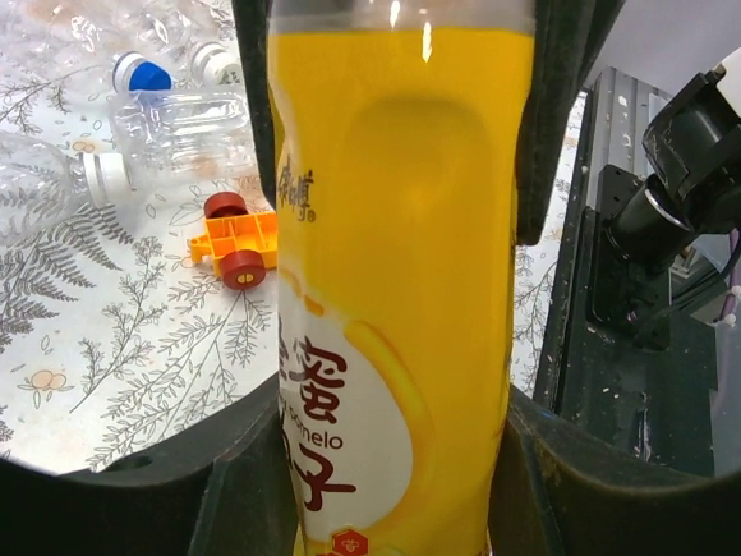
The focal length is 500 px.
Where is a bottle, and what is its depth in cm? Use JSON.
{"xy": [401, 95], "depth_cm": 6.7}
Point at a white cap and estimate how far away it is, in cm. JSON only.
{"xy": [106, 171], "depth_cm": 29.2}
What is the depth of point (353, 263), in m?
0.075
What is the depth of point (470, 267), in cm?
7.8
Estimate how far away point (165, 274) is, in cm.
31.6
